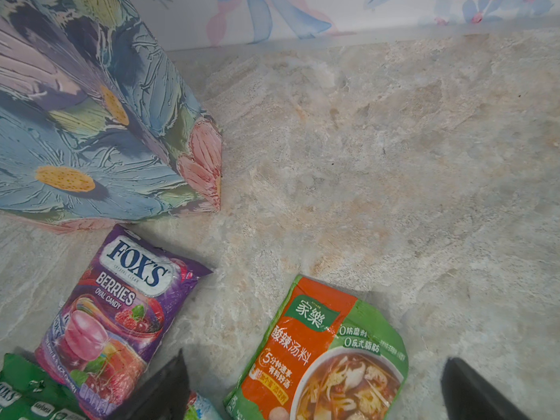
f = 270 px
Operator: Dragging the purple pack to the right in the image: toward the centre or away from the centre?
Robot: toward the centre
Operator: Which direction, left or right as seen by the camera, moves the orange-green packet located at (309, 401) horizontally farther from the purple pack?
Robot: right
